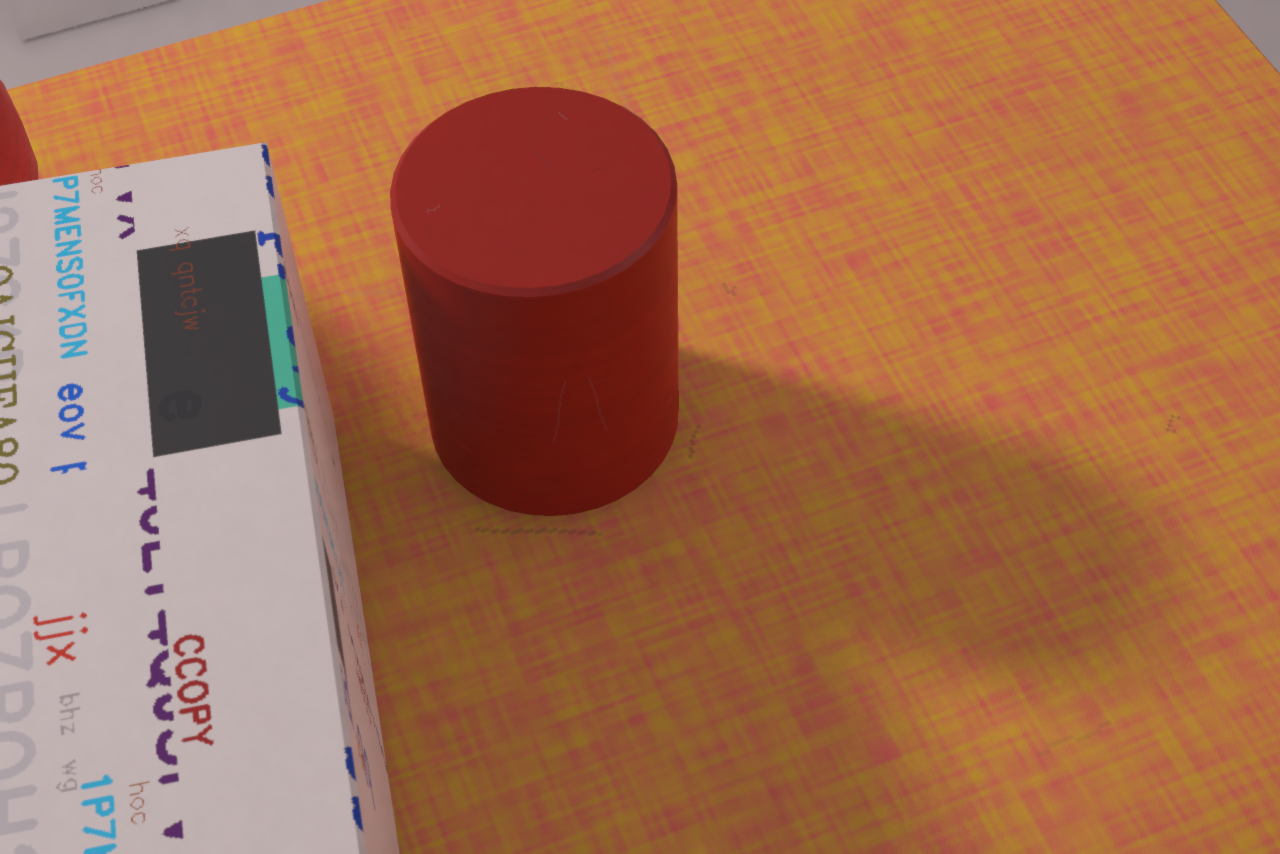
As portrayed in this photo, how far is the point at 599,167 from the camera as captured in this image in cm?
30.9

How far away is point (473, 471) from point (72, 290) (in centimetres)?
8.3

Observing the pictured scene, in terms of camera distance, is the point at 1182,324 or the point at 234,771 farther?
the point at 1182,324

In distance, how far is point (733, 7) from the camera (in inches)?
16.60

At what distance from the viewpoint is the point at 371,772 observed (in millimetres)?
270

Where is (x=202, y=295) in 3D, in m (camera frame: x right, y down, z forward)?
(-0.063, -0.019, 0.281)

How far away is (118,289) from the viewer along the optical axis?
0.282 meters

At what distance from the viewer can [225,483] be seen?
0.261 m

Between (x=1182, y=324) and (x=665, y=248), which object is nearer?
(x=665, y=248)

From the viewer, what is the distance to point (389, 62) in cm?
41.3

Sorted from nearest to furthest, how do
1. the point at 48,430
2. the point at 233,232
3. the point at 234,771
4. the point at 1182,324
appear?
the point at 234,771, the point at 48,430, the point at 233,232, the point at 1182,324

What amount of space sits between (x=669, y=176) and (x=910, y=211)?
0.091 metres

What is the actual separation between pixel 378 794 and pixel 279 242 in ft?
0.268

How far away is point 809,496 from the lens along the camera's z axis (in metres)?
0.345

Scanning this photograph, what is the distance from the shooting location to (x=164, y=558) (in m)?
0.254

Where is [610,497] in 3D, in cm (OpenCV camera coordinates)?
(-0.5, 1.2, 34.2)

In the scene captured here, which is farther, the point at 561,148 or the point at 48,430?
the point at 561,148

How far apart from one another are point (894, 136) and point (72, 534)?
0.666ft

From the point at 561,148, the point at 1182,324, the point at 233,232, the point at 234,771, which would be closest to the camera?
the point at 234,771

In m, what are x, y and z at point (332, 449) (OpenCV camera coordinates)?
(-0.052, 0.004, 0.329)

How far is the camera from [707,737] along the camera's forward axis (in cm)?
31.7

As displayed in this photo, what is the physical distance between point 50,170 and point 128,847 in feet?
0.669

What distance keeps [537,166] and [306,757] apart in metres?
0.112
